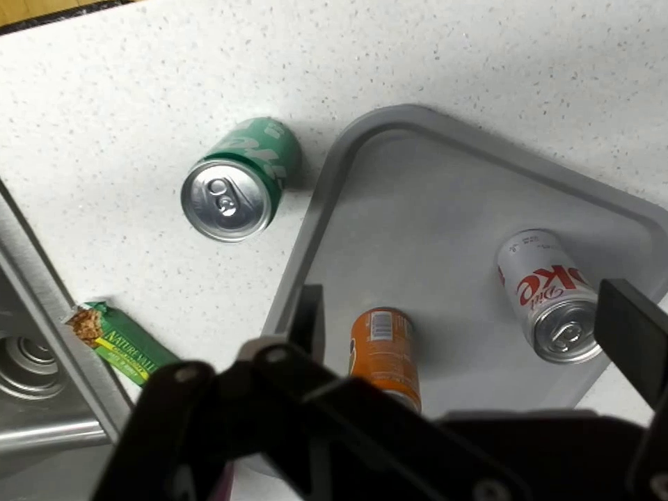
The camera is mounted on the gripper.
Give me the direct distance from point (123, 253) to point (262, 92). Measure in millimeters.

Roughly 190 mm in a straight line.

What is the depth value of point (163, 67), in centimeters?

I'd say 37.7 cm.

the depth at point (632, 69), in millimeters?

It's 352 mm away.

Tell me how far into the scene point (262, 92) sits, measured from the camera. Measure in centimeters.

Maybe 38.0 cm.

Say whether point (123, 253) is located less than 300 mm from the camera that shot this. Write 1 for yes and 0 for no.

0

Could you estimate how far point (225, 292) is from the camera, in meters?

I'd say 0.463 m.

